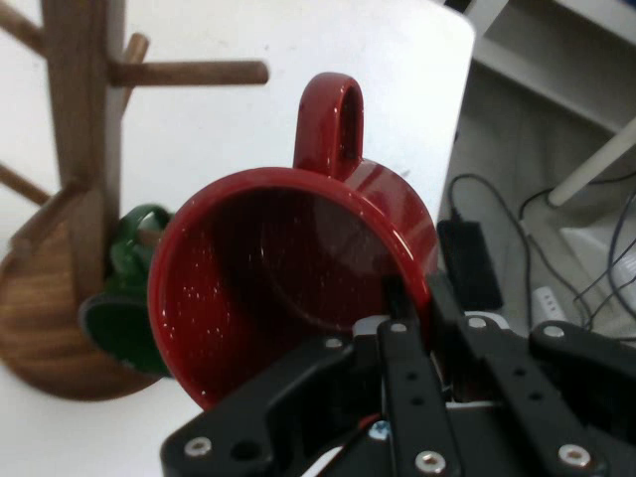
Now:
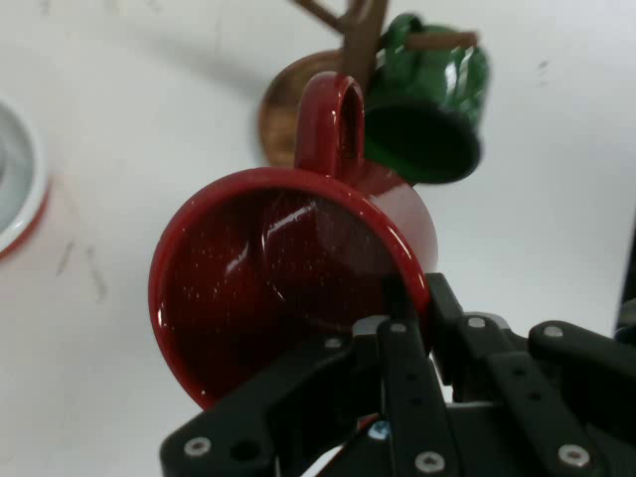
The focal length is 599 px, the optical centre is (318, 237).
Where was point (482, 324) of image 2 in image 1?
on the gripper
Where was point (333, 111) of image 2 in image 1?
moved
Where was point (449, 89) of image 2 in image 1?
hidden
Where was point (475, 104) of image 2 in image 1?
hidden
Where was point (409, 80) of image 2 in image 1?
[136, 275]
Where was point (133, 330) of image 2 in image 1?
out of view
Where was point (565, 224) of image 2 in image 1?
hidden
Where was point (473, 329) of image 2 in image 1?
on the gripper
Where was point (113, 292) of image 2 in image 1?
out of view
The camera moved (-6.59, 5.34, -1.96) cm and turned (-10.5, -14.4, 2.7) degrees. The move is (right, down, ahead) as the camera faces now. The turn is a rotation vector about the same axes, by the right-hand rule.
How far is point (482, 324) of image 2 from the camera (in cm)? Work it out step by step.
In image 1: it moves with the camera, so can't triangulate
Estimated depth: about 15.1 cm
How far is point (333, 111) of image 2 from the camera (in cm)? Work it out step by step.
In image 1: it moved, so can't triangulate
Estimated depth: about 19.1 cm
